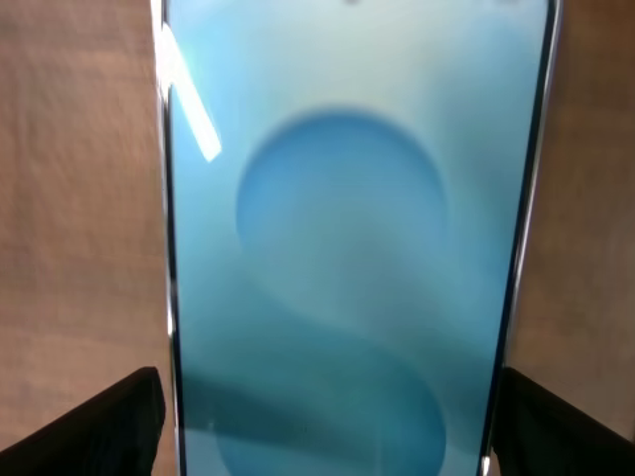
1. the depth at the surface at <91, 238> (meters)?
Depth: 0.097 m.
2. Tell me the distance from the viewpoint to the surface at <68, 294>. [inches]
Looks like 4.0 in.
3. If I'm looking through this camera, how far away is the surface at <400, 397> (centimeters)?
The surface at <400, 397> sits about 8.8 cm away.
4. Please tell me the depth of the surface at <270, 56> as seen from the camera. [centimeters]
Its depth is about 7.5 cm.
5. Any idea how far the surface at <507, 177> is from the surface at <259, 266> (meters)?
The distance is about 0.049 m.
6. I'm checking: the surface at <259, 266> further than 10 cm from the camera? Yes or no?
no
